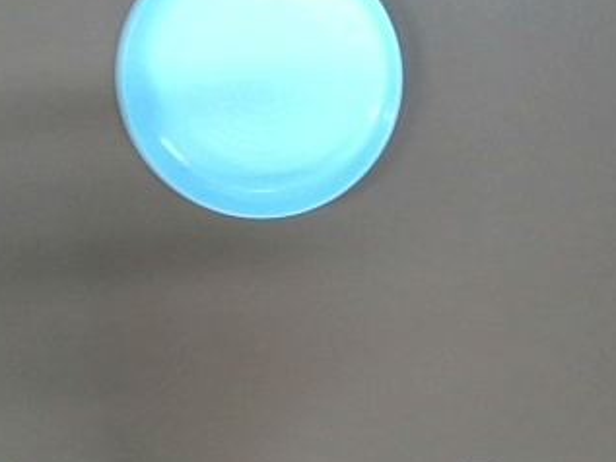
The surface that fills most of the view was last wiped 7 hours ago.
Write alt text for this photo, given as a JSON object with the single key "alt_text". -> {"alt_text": "A pale blue round plate on a plain grey-brown surface, partly cut off by the top of the frame"}
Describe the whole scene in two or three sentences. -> A round, pale blue plate with a raised rim sits on a plain grey-brown surface, with its top edge cut off by the frame. The plate looks empty and very bright, with a few shiny highlights near its rim. The rest of the surface is bare, with some soft shadows on the left.
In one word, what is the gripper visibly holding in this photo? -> Nothing
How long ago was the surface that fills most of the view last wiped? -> 7 hours ago
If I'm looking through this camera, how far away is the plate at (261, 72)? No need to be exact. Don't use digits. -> Five hundred one millimetres.
